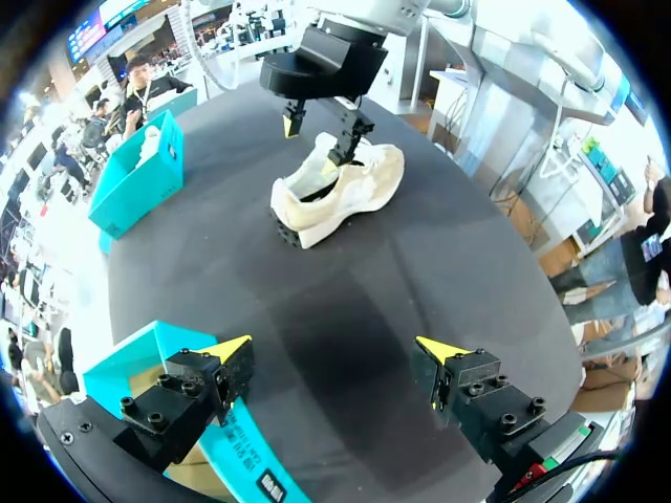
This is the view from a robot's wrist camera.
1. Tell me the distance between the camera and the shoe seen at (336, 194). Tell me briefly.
Roughly 0.331 m from the viewpoint.
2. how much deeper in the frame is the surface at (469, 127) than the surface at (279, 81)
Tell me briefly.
0.490 m behind.
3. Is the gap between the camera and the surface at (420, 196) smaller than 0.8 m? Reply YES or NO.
YES
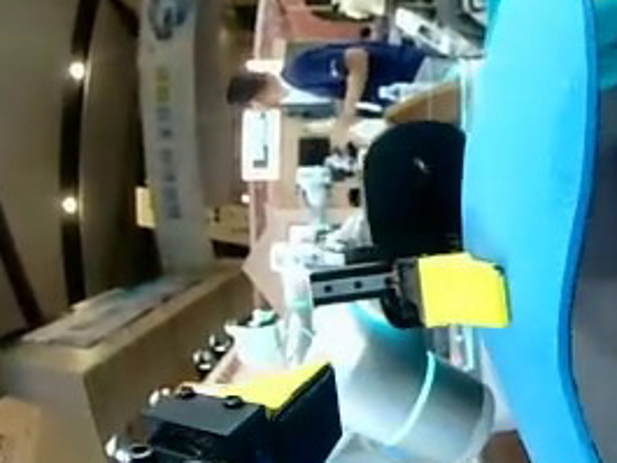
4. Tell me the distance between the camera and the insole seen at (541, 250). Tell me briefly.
Roughly 0.125 m from the viewpoint.
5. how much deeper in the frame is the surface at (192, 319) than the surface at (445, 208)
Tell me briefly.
6.400 m behind.
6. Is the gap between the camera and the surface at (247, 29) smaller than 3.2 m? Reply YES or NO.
NO
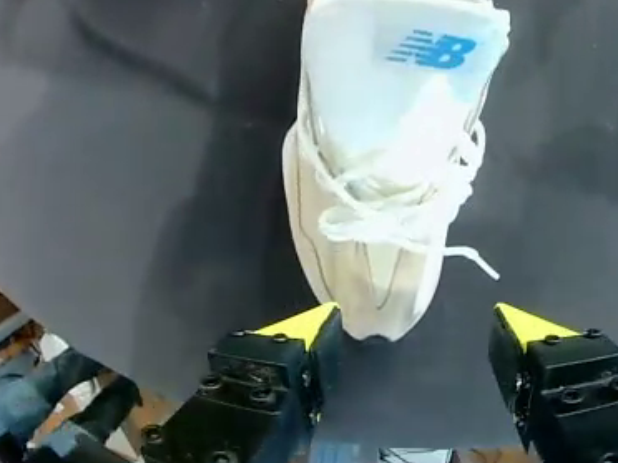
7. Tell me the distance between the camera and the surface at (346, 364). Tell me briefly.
Roughly 0.285 m from the viewpoint.
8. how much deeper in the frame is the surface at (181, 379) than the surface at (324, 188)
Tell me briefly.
0.161 m behind.
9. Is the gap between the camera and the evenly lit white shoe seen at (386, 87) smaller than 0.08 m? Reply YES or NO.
NO
